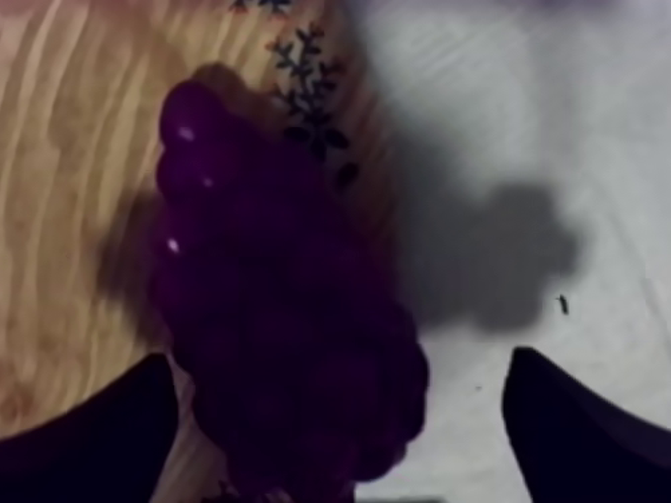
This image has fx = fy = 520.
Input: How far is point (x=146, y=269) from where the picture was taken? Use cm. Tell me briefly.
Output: The camera is separated from point (x=146, y=269) by 16.0 cm.
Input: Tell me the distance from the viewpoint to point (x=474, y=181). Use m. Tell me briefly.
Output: Looking through the camera, point (x=474, y=181) is about 0.154 m away.
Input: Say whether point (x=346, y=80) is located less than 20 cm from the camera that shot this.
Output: Yes
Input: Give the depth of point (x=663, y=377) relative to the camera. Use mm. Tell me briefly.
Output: The z-distance from the camera to point (x=663, y=377) is 176 mm.
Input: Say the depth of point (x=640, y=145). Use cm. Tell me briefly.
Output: Point (x=640, y=145) is at a depth of 15.0 cm.
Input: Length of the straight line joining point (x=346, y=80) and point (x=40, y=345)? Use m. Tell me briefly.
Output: As the crow flies, point (x=346, y=80) to point (x=40, y=345) is 0.141 m.
